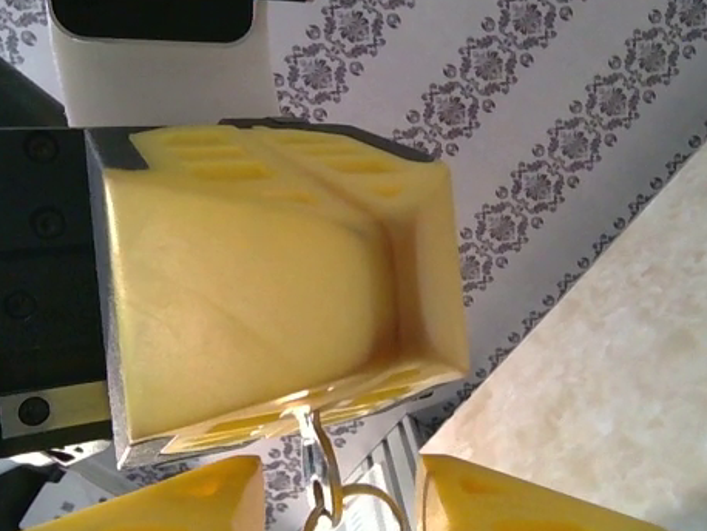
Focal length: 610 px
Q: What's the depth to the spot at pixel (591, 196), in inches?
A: about 27.2 in
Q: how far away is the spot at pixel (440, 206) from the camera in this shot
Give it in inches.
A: about 3.0 in
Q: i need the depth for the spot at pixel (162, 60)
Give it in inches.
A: about 4.9 in
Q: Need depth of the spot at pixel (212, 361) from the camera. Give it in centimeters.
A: about 6.9 cm
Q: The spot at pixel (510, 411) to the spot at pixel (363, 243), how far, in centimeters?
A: about 57.7 cm
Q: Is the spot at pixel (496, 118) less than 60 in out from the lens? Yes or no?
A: yes
